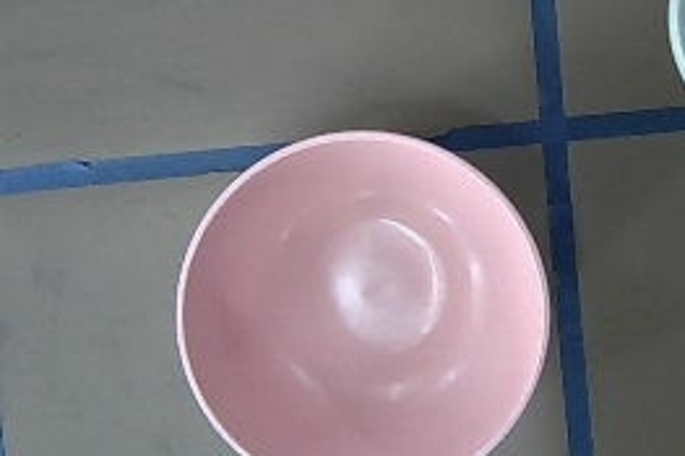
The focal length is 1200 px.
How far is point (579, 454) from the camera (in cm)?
49.0
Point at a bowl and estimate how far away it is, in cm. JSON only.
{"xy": [363, 313], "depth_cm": 47.9}
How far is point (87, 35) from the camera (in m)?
0.48
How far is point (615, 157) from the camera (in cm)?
48.2
